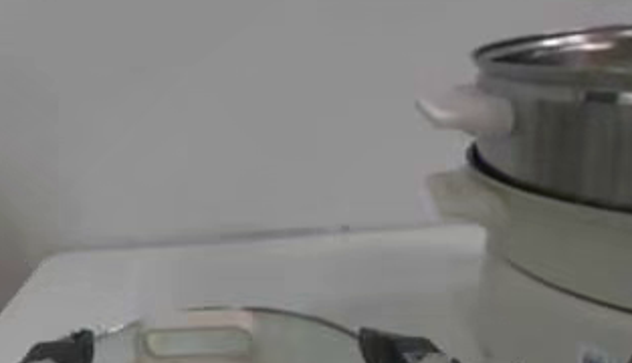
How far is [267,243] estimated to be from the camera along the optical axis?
30.18 inches

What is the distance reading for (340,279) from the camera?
666 mm

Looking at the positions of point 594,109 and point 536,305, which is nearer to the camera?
point 594,109

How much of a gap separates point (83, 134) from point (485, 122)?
492 millimetres

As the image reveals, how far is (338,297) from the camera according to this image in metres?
0.63

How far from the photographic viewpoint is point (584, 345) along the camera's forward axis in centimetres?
40.6

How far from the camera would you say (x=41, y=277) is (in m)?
0.70

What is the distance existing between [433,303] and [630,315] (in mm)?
232

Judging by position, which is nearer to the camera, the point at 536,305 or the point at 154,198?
the point at 536,305

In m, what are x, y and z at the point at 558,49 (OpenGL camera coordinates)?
(0.186, 0.104, -0.564)

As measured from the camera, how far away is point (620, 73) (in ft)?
1.18

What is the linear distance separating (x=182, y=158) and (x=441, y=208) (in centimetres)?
37.3

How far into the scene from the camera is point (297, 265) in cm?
70.4

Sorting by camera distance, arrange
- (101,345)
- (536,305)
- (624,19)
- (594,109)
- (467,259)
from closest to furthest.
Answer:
(594,109)
(536,305)
(101,345)
(467,259)
(624,19)

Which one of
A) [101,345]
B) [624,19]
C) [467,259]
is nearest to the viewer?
[101,345]

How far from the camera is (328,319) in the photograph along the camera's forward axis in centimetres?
58.7

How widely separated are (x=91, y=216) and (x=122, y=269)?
0.10m

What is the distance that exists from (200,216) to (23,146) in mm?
230

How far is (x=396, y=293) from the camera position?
632mm

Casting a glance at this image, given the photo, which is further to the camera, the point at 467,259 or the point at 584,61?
the point at 467,259

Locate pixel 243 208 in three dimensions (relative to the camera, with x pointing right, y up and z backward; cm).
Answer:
(-8.8, -3.2, -78.4)

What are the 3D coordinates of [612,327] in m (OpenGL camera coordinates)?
(0.157, -0.079, -0.392)

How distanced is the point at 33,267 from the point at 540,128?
628 mm
